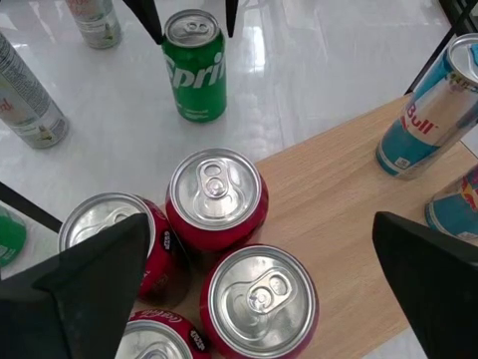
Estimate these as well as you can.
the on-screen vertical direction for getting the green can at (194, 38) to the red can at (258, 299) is down
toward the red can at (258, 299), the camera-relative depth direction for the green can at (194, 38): closer
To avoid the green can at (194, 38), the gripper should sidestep right.
